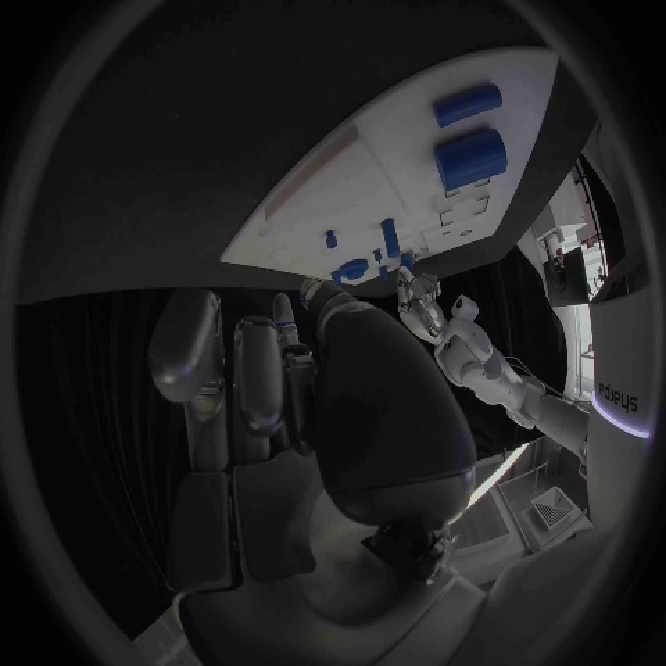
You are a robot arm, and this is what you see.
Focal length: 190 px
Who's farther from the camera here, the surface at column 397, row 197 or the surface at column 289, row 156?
the surface at column 397, row 197
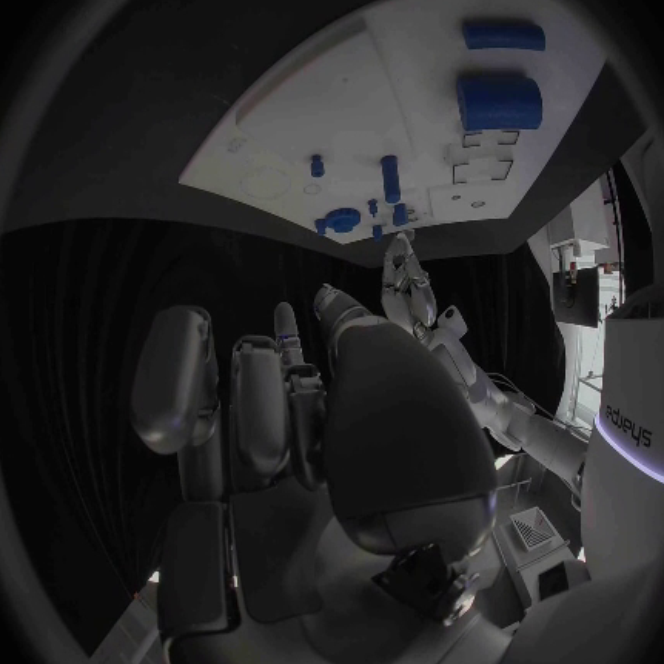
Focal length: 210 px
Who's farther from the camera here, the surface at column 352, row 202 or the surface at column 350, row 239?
the surface at column 350, row 239
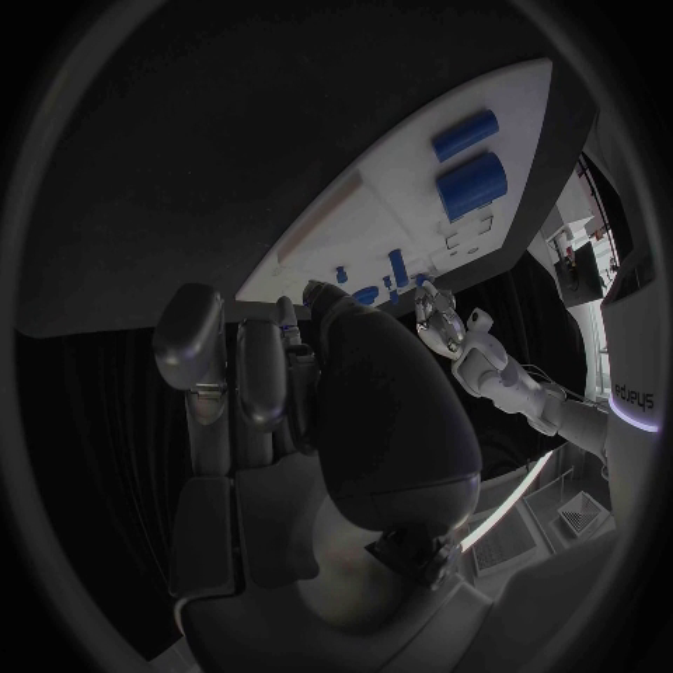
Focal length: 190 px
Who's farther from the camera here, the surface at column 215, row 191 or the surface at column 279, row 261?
the surface at column 279, row 261
